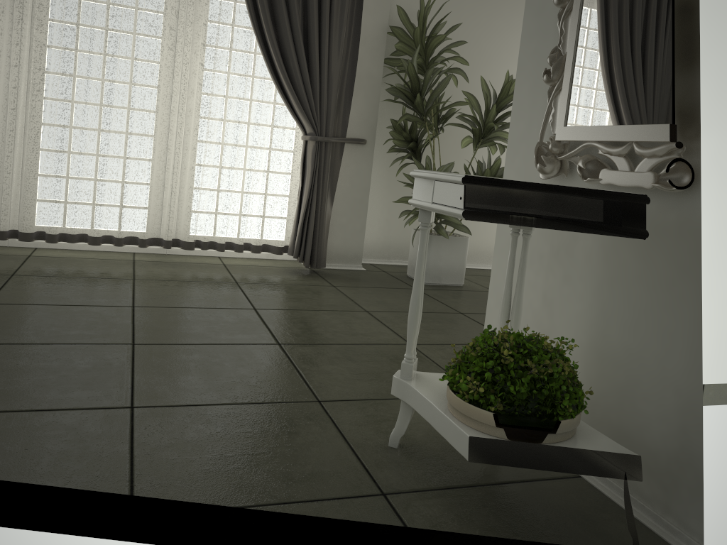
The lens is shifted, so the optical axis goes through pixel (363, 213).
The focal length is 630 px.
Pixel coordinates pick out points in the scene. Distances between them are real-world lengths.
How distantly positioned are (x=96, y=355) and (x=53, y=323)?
0.46 meters

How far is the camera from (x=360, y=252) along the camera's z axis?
4720mm

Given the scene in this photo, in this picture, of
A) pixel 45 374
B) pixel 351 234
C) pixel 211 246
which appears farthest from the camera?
pixel 351 234

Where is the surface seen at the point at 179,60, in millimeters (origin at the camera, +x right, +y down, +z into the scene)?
(-1203, -1001, 4110)

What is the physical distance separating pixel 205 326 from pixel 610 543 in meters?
1.90

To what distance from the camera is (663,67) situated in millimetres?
1545

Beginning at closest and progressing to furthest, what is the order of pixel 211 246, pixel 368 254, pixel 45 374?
pixel 45 374 < pixel 211 246 < pixel 368 254

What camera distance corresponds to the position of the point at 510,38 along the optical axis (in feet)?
17.3

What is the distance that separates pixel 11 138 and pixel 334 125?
199 cm

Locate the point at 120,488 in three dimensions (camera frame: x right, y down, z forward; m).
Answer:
(-0.56, 0.64, 1.45)

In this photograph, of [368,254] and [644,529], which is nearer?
[644,529]

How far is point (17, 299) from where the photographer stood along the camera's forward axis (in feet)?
9.58

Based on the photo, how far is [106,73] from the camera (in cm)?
390

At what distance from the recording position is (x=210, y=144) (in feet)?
14.0

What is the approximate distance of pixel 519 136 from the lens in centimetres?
222

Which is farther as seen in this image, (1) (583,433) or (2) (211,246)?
(2) (211,246)

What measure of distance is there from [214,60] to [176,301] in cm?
172

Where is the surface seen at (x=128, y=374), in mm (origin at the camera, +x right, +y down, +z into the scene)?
(-806, 552, 2147)

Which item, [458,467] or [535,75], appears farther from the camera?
[535,75]

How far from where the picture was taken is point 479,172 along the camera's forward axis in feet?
14.9

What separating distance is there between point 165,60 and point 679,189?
341 centimetres

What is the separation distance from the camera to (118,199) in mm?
4020

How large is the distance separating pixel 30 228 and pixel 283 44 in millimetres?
1954
